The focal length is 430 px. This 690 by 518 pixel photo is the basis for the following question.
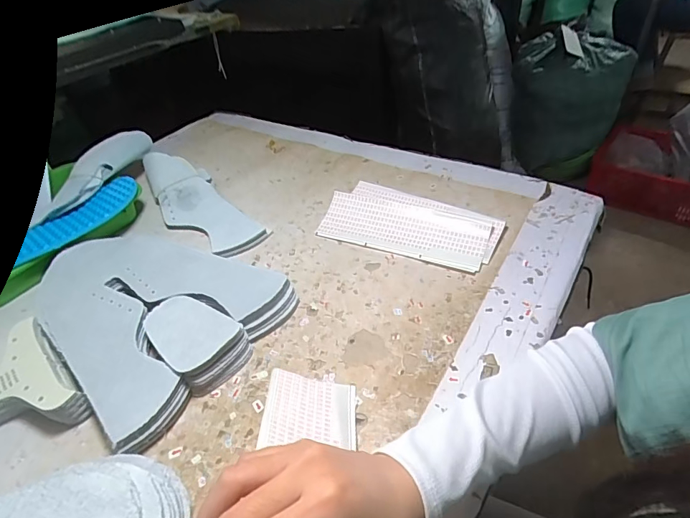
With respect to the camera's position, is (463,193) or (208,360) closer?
(208,360)

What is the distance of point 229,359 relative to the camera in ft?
1.304

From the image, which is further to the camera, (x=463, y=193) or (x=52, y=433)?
(x=463, y=193)

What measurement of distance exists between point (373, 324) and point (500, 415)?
16.9 centimetres

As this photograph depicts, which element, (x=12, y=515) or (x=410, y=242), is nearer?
(x=12, y=515)

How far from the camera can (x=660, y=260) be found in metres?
1.602

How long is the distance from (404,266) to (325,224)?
0.124 metres

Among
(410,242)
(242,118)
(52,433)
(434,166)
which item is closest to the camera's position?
(52,433)

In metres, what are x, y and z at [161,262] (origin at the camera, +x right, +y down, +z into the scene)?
(-0.208, 0.004, 0.486)

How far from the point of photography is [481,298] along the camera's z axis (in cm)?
44.0

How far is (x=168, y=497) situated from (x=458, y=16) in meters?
1.792

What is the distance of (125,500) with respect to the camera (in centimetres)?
27.7

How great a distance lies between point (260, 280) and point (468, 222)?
24.9 centimetres

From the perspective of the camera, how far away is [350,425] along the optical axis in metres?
0.348

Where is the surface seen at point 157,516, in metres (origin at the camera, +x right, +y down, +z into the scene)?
(-0.120, 0.165, 0.275)

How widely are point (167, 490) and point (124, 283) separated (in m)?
0.251

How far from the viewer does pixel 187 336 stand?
1.317 ft

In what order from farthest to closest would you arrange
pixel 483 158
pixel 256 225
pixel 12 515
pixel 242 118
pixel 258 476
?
pixel 483 158
pixel 242 118
pixel 256 225
pixel 12 515
pixel 258 476

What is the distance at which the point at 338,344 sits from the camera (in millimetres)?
416

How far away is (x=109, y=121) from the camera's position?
5.788ft

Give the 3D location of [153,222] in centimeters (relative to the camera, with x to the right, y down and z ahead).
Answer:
(-26.9, -5.1, 60.1)

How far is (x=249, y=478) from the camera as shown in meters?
0.210

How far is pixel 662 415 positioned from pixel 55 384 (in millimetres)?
460
